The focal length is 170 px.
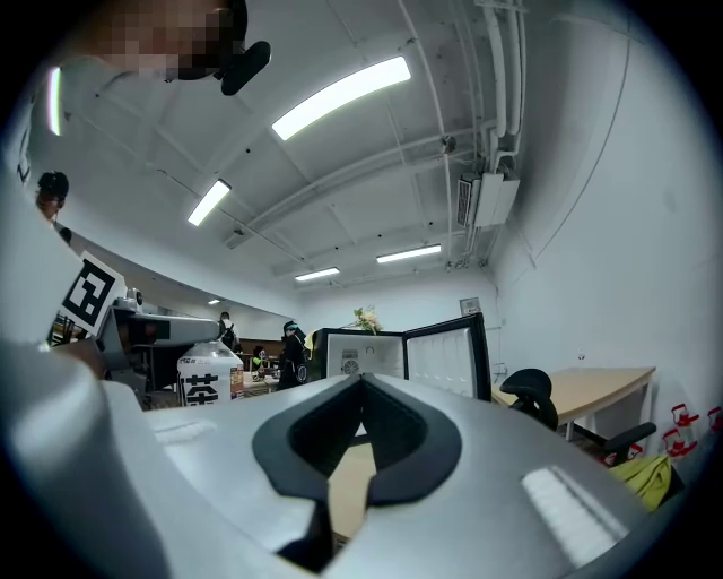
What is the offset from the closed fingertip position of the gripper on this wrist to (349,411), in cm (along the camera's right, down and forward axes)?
(0.0, 2.0, -1.8)

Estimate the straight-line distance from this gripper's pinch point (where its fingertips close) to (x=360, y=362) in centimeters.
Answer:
86.0

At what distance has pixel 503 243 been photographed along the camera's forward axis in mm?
2870

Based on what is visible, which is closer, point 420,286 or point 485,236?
point 485,236

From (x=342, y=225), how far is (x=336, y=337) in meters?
2.975

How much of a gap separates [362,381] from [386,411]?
25mm

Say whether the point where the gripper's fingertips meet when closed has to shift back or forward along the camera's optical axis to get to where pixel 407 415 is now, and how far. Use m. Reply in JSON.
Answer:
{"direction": "back", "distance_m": 0.041}

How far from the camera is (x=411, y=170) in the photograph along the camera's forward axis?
6.804 feet

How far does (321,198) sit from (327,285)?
3097 mm

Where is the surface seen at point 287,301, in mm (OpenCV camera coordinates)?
(-2302, 393, 5084)

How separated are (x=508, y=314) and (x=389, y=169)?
12.332 ft

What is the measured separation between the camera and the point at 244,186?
2.323 metres

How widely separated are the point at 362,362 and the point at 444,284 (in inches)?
161.24

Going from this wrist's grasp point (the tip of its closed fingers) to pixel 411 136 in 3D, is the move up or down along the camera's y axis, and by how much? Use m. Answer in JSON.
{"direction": "up", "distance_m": 2.016}

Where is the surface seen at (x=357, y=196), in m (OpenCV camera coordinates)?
(-0.062, -1.562, 2.675)

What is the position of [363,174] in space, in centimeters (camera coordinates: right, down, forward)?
(3.0, -172.3, 230.2)

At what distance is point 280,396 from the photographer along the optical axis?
0.239 ft

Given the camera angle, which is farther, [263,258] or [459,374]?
[263,258]

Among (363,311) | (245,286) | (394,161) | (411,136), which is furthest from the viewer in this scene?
(245,286)

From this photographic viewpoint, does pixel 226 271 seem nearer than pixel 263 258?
Yes

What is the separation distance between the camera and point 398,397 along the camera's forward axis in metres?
0.076

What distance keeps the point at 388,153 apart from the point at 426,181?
83.9cm

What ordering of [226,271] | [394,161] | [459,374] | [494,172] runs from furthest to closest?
1. [226,271]
2. [394,161]
3. [494,172]
4. [459,374]

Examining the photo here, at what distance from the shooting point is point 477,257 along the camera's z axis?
12.913 feet

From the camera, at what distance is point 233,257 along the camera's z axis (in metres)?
3.725

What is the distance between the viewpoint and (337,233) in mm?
3570

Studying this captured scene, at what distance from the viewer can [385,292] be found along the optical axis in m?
4.805
